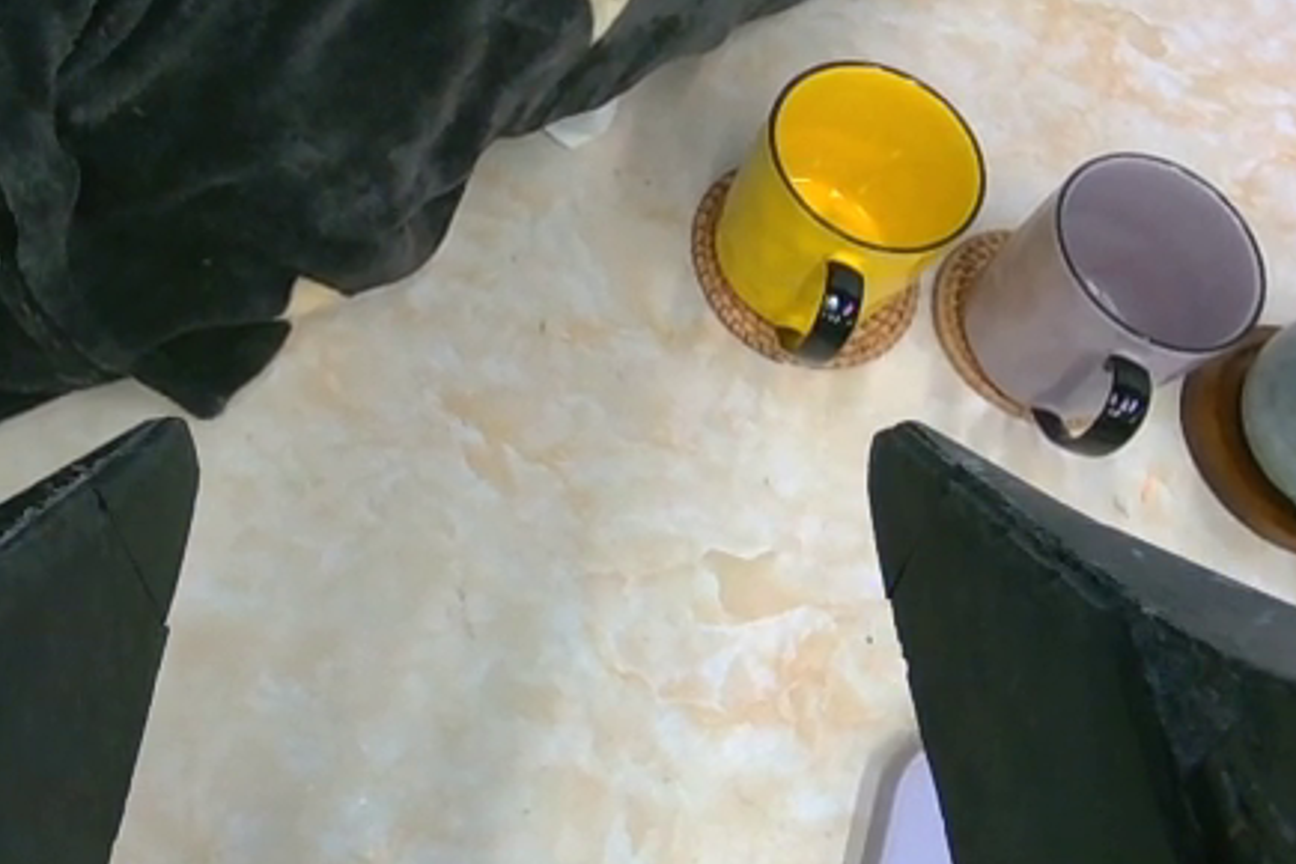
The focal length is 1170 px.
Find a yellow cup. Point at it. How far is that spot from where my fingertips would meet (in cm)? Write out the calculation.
Where the fingertips would meet: at (535, 453), depth ≈ 14.9 cm
Yellow cup: at (859, 183), depth ≈ 51.9 cm
Ahead = object depth - fingertip depth = 51.9 - 14.9 = 37.0 cm
Right of the fingertips ≈ 14.7 cm
Down from the fingertips ≈ -7.3 cm
Straight-line distance = √(ahead² + right² + down²) = √(37.0² + 14.7² + (-7.3)²) = 40.5 cm
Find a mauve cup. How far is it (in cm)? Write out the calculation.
Pixel: (1130, 278)
Edges: (1014, 399), (1218, 195)
Span in the image = √((1218 - 1014)² + (399 - 195)²) = 288 px
Actual span ≈ 11.5 cm
Depth = focal length × actual span / span in the image = 1170 × 11.5 / 288 = 46.7 cm
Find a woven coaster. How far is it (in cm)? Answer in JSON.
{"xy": [761, 332], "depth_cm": 50.5}
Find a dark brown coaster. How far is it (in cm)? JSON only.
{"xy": [1270, 516], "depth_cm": 50.0}
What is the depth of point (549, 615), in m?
0.442
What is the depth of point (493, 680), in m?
0.428
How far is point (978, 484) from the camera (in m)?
0.116
